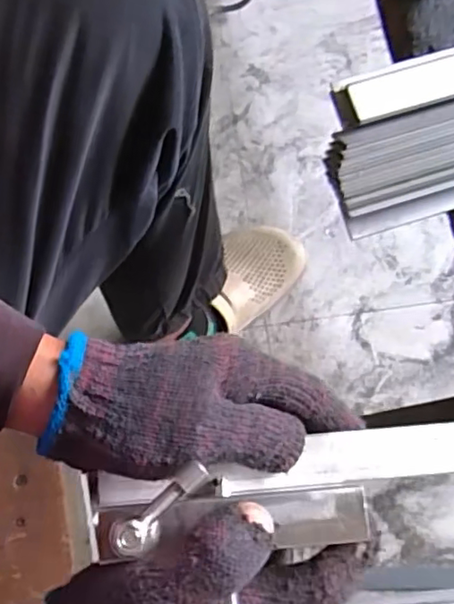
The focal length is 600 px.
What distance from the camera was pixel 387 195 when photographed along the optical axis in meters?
0.34

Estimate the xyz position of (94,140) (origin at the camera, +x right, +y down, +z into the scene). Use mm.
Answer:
(-68, -82, 310)

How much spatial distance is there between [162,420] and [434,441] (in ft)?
0.48

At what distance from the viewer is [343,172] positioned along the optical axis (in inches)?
13.43

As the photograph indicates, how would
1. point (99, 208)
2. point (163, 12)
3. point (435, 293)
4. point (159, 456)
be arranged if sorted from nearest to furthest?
point (159, 456) → point (163, 12) → point (99, 208) → point (435, 293)

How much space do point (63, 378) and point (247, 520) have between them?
103 mm

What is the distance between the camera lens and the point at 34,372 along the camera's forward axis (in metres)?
0.28

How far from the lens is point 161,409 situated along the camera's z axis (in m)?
0.27

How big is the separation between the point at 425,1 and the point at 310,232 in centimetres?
40.2

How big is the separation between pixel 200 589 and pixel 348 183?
0.22m

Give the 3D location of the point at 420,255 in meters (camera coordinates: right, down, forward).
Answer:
(0.241, -0.057, 0.756)

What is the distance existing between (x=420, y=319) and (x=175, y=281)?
0.39 m

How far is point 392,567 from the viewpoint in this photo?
677 mm

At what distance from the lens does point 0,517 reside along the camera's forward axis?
472 mm

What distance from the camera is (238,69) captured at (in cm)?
81.4

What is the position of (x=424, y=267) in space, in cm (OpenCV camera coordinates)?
(24.7, -4.2, 75.5)

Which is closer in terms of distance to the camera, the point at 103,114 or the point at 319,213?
the point at 103,114

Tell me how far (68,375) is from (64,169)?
0.11 m

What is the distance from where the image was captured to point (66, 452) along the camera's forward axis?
28.1 cm

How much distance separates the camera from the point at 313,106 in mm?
803

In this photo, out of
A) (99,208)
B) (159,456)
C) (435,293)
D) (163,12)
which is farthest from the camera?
(435,293)

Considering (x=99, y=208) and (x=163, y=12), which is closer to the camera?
(x=163, y=12)

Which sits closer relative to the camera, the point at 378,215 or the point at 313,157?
the point at 378,215
